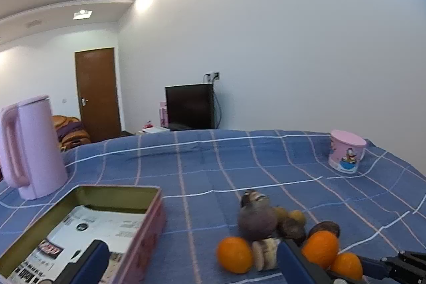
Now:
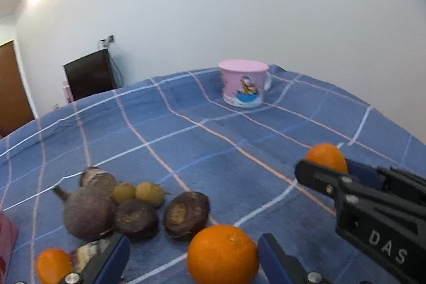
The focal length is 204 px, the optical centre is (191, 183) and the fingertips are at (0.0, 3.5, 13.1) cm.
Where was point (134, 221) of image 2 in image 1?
[295, 232]
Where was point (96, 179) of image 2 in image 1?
[261, 199]
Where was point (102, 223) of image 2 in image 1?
[273, 228]
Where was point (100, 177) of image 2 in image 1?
[264, 198]
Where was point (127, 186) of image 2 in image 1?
[282, 209]
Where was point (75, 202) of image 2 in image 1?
[260, 209]
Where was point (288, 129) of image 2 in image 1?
[374, 195]
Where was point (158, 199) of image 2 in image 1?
[303, 223]
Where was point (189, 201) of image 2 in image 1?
[330, 227]
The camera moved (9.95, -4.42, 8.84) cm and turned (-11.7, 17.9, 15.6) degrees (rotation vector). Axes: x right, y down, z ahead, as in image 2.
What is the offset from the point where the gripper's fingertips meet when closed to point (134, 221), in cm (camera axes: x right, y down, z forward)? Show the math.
Same point in image 1: (295, 232)
Lens distortion: too large to triangulate
Estimated depth ~ 15.3 cm
Right of the camera ~ -4.5 cm
Down from the camera ~ 3.0 cm
From the fingertips = (right, down, depth) - fingertips = (-4.5, 3.0, 15.3) - (0.0, 3.5, 13.1) = (-4.5, -0.5, 2.2) cm
Is that point where the fingertips would close? no
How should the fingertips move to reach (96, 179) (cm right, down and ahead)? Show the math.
Same point in image 1: (261, 199)
Lens distortion: too large to triangulate
Estimated depth ~ 18.6 cm
Right of the camera ~ -9.5 cm
Down from the camera ~ -0.4 cm
From the fingertips = (right, down, depth) - fingertips = (-9.5, -0.4, 18.6) - (0.0, 3.5, 13.1) = (-9.5, -3.9, 5.5) cm
Is that point where the fingertips would close? no
